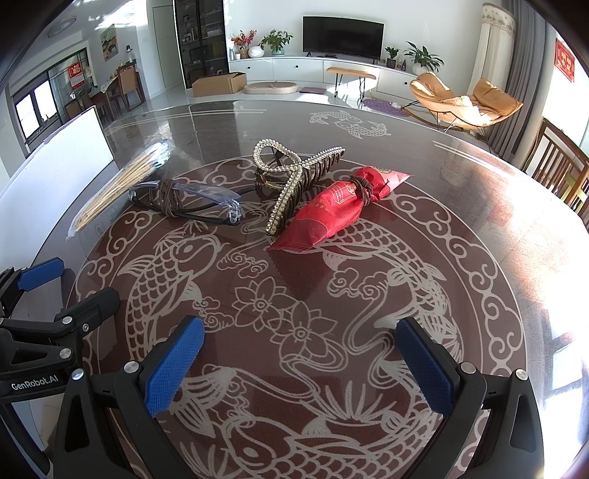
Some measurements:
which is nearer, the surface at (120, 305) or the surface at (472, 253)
the surface at (120, 305)
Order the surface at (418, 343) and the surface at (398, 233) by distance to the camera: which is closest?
the surface at (418, 343)
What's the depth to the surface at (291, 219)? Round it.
16cm
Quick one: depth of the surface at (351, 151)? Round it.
22cm
